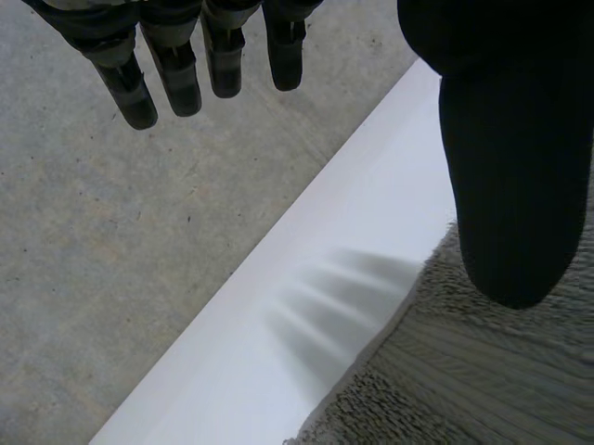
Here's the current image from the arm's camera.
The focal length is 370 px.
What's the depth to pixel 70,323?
~47.7 centimeters
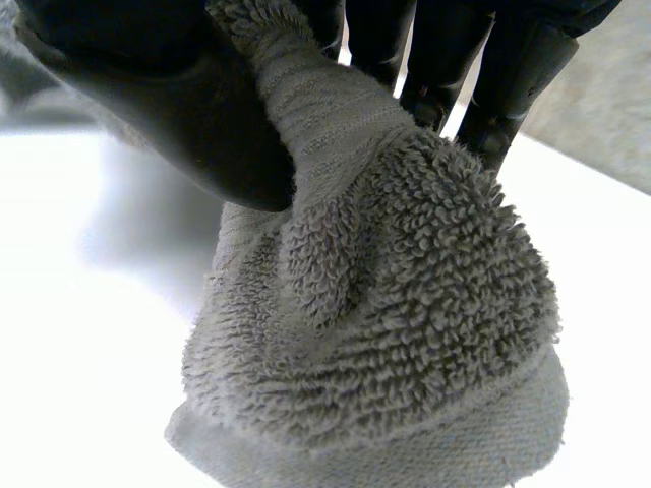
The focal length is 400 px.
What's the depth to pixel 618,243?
~41.6 centimeters
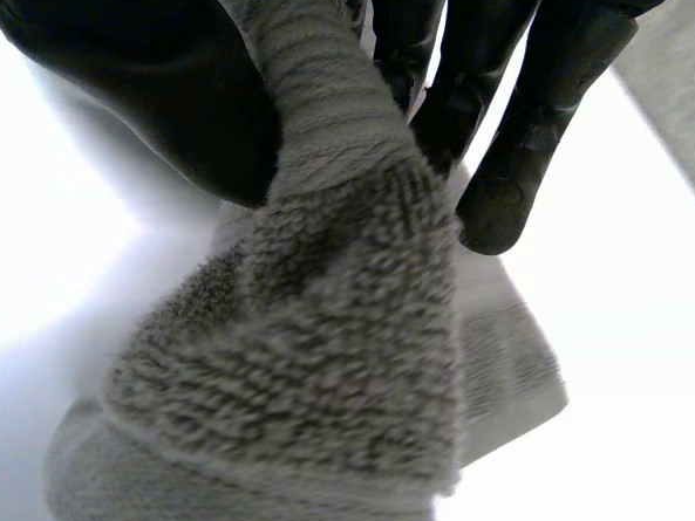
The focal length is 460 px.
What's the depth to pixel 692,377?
~36.7 centimeters
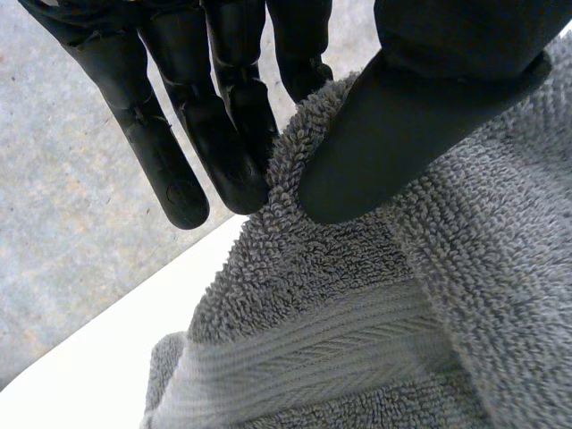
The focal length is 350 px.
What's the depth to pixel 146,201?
~61.8 centimeters
